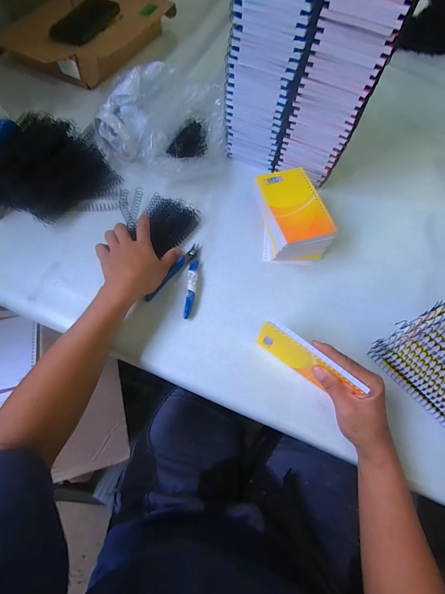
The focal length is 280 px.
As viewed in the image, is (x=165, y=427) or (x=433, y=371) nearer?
(x=433, y=371)

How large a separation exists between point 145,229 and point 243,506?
42.7cm

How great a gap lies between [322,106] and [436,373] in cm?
37.8

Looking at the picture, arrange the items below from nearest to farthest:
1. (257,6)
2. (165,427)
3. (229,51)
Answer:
(257,6) → (229,51) → (165,427)

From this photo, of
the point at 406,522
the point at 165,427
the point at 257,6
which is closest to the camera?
the point at 406,522

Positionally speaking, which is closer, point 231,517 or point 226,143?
point 231,517

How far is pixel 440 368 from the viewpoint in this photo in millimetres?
309

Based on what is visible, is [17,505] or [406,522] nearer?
[17,505]

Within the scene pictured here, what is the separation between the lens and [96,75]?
1.904 feet

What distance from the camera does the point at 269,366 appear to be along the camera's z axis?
14.80 inches

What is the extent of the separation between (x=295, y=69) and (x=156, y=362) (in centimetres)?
42.9

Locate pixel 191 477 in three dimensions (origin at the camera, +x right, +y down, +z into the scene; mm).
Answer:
(-47, 276, 427)

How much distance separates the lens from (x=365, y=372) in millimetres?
303

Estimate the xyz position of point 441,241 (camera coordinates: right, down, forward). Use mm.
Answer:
(369, -94, 471)

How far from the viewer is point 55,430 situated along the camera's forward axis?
11.76 inches

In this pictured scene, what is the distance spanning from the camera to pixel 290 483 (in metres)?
0.433

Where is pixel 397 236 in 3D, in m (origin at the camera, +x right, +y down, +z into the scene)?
(0.303, -0.104, 0.485)

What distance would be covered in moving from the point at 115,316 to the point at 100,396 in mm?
251

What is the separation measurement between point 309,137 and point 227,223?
18.5cm

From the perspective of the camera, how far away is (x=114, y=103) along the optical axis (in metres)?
0.472

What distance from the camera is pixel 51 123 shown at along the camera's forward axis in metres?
0.476

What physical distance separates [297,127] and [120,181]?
1.033ft

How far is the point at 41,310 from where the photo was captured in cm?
41.6
